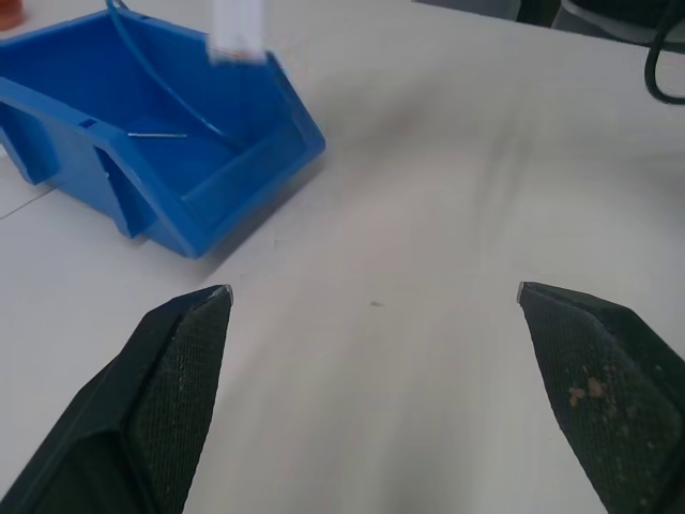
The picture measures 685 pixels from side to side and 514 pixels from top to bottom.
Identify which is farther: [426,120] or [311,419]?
[426,120]

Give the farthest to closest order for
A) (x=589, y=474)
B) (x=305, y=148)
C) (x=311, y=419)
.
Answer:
1. (x=305, y=148)
2. (x=311, y=419)
3. (x=589, y=474)

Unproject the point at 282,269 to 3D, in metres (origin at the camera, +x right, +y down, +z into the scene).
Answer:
(-0.035, 0.006, 0.240)

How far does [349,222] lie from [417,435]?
140 mm

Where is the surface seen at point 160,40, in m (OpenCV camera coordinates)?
(-0.127, -0.152, 0.290)

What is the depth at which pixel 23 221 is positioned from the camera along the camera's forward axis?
258 mm

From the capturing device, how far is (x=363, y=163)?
1.049 feet

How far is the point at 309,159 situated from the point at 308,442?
0.585 feet

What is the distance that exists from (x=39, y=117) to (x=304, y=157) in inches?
5.74

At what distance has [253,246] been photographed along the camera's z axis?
252mm

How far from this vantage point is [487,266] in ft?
0.82

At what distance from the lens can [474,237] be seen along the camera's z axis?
270 mm

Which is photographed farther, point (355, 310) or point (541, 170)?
point (541, 170)

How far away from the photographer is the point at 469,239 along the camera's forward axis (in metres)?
0.27

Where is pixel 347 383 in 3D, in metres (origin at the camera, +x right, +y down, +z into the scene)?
(0.002, 0.057, 0.192)

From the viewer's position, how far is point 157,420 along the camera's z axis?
0.06 meters

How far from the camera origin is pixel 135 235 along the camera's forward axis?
24.5 cm

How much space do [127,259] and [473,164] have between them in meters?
0.25

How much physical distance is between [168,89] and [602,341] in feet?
1.10

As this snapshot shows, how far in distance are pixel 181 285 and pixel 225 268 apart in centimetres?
2.5

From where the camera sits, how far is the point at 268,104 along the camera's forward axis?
0.910 feet

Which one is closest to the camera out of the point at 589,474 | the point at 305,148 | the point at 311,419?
the point at 589,474

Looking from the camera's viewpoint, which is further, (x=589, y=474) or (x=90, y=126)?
(x=90, y=126)
